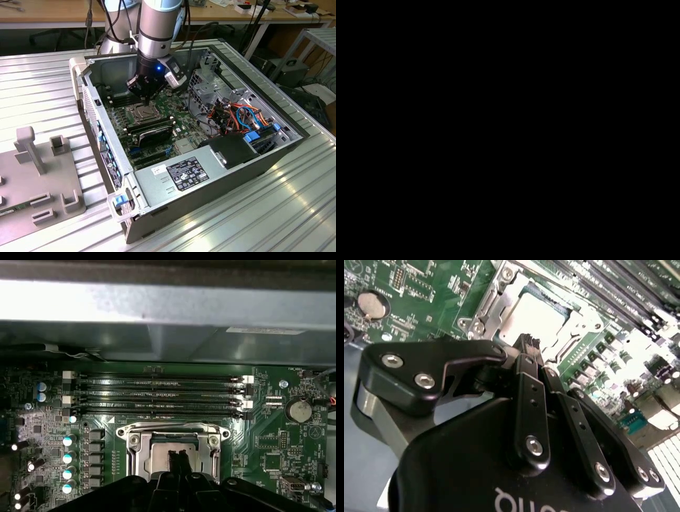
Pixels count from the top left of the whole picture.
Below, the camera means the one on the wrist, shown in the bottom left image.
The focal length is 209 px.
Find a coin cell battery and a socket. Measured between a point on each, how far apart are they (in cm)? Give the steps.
Coin cell battery: at (299, 410), depth ≈ 18.7 cm
Socket: at (173, 441), depth ≈ 18.5 cm
Gap across the image ≈ 11.7 cm
Depth gap = 18.7 − 18.5 = 0.2 cm
Distance = √(gap across the image² + depth gap²) = √(11.7² + 0.2²) = 11.7 cm
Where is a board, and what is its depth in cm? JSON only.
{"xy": [262, 439], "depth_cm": 19.3}
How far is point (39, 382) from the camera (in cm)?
18.7
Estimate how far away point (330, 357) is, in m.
0.152
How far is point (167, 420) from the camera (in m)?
0.189
